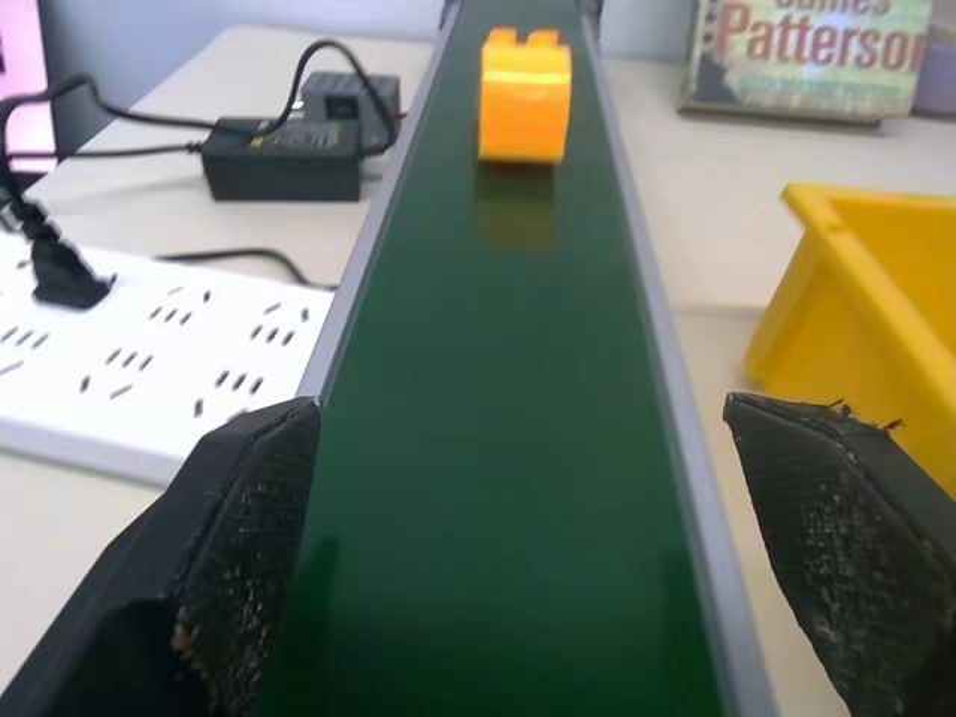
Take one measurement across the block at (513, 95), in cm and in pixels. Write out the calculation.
True size ≈ 3.5 cm
Endpoints: (480, 94), (571, 99)
Size in the image = √((571 − 480)² + (99 − 94)²) = 91 px
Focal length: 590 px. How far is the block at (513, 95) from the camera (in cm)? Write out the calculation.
Distance = focal length × true size / size in the image = 590 × 3.5 / 91 = 22.7 cm
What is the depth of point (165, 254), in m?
0.30
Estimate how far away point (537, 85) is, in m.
0.22
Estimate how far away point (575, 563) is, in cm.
11.8
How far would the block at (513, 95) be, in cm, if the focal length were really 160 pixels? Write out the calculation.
Distance = focal length × true size / size in the image = 160 × 3.5 / 91 = 6.2 cm
